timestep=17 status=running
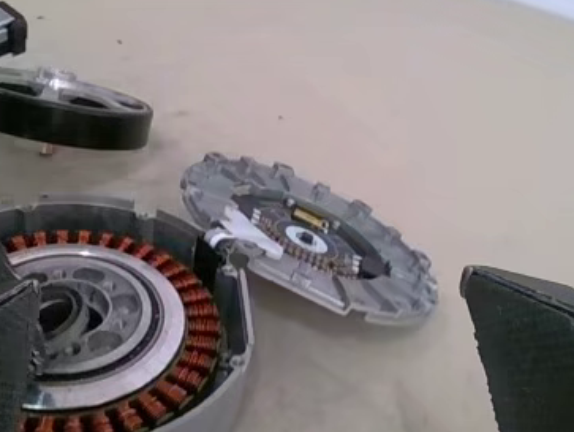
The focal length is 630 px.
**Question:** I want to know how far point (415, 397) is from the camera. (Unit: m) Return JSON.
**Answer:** {"value_m": 0.151}

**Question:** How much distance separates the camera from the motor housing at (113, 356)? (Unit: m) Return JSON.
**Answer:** {"value_m": 0.115}

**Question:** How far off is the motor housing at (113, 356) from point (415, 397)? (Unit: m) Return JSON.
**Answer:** {"value_m": 0.075}

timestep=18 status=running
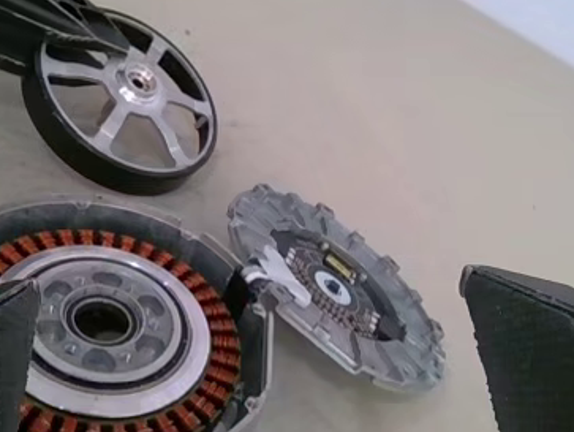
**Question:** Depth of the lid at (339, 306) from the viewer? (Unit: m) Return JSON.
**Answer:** {"value_m": 0.179}

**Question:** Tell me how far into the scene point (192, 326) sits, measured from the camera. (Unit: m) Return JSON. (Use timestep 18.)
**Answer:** {"value_m": 0.142}

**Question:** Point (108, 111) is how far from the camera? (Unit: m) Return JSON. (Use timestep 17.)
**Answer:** {"value_m": 0.194}

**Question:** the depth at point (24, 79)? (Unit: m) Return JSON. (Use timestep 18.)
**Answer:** {"value_m": 0.193}

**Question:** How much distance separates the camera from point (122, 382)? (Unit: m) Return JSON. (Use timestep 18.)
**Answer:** {"value_m": 0.121}

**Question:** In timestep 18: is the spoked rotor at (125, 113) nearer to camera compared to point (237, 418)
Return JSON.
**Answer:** {"value": false}

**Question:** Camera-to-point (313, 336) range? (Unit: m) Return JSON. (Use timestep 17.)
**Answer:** {"value_m": 0.163}

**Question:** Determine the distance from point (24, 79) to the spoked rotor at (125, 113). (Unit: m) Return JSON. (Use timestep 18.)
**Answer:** {"value_m": 0.034}

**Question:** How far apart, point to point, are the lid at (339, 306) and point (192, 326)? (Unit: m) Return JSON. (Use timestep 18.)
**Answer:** {"value_m": 0.052}

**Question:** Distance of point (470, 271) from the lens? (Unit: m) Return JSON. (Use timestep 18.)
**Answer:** {"value_m": 0.108}

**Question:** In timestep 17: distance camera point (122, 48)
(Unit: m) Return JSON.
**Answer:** {"value_m": 0.317}

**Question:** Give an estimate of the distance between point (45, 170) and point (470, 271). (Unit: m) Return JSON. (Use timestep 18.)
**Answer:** {"value_m": 0.138}

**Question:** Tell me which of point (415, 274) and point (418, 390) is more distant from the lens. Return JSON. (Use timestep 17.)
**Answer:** {"value": "point (415, 274)"}

